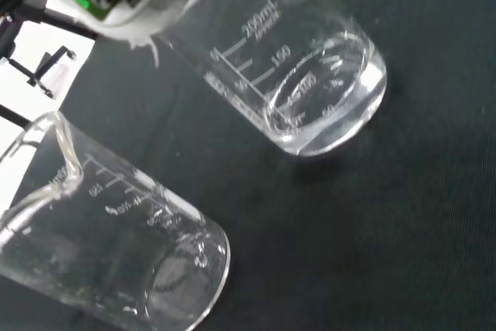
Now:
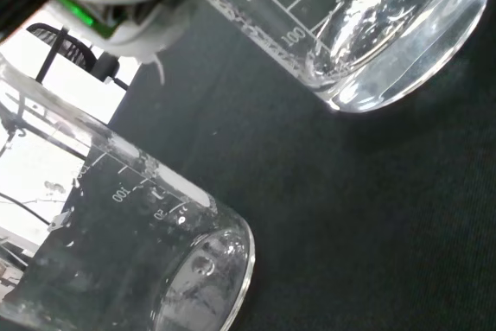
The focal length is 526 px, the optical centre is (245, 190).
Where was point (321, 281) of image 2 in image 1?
[281, 271]
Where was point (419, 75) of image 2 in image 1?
[342, 136]
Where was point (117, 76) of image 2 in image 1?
[12, 57]
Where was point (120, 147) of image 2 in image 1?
[141, 177]
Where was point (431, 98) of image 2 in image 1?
[350, 152]
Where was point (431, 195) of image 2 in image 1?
[351, 218]
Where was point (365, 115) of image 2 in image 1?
[305, 158]
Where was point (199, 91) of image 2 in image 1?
[154, 112]
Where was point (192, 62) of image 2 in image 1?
[142, 82]
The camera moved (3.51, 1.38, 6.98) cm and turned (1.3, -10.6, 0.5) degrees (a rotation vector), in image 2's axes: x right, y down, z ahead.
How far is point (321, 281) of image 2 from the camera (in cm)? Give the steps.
Same point in image 1: (281, 271)
Lens distortion: small
With the camera's turn undone = (281, 271) rotated by (-1.3, 10.6, -0.5) degrees = (382, 285)
Parallax in x = 382 − 321 = 61 px
Pixels from centre = 382 − 245 = 137 px
Depth = (focal length × move right − pixels from centre × move ahead) / parallax = (526 × 3.51 − 137 × 6.98) / 61 = (1846.26 − 956.26) / 61 = 890 / 61 = 14.6 cm
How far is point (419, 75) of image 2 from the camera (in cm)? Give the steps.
Same point in image 1: (342, 136)
Lens distortion: small
With the camera's turn undone = (342, 136) rotated by (-1.3, 10.6, -0.5) degrees = (447, 144)
Parallax in y = 144 − 75 = 69 px
Pixels from centre = 144 − 190 = -46 px
Depth = (focal length × move down − pixels from centre × move ahead) / parallax = (526 × 1.38 − (-46) × 6.98) / 69 = (725.88 − (-321.08)) / 69 = 1046.96 / 69 = 15.2 cm
